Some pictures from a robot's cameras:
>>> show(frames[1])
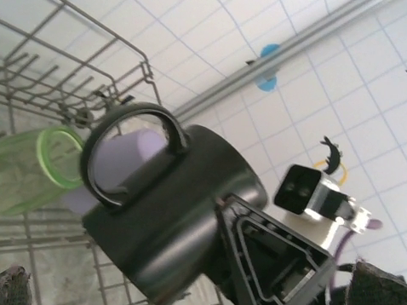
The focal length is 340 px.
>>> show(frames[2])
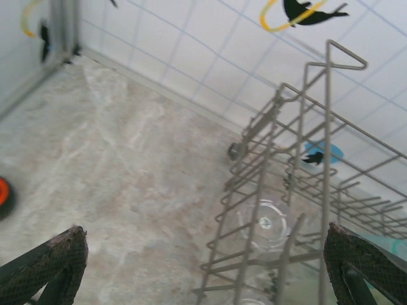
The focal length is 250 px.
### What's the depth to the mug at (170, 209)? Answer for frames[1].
about 19.0cm

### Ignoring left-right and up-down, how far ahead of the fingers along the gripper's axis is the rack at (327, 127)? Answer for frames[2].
about 12.6cm

